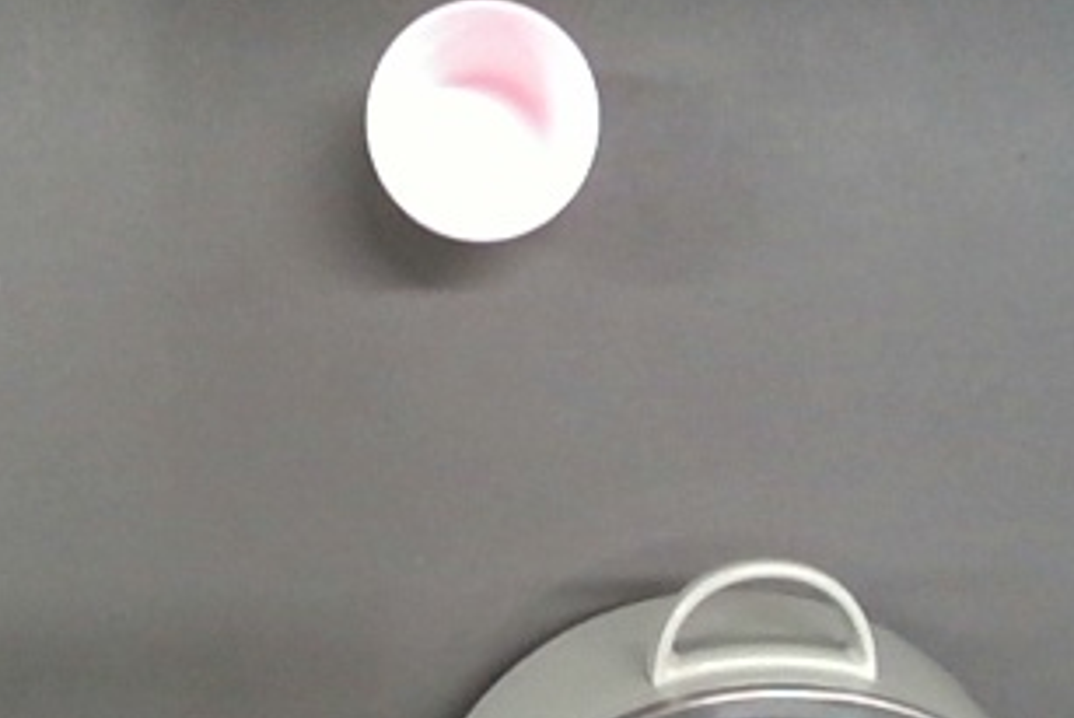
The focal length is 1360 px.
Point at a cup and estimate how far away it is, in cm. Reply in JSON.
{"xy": [484, 92], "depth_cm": 51.3}
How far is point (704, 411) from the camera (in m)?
0.540
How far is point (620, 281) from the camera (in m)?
0.533
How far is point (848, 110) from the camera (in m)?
0.522
